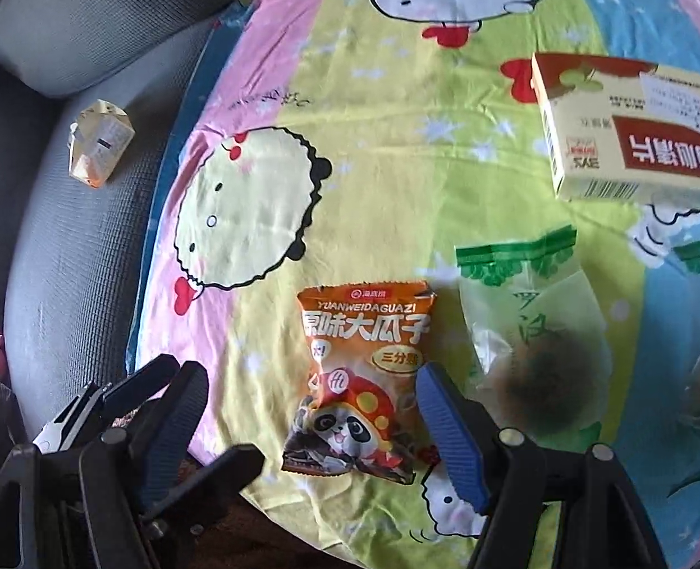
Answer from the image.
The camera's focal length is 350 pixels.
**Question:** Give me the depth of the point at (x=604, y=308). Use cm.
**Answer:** Its depth is about 13 cm.

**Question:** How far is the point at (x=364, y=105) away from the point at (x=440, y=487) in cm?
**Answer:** Around 23 cm.

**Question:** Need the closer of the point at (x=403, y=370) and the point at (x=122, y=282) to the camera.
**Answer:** It's the point at (x=403, y=370).

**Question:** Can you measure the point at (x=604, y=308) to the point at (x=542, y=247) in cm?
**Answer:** Close to 5 cm.

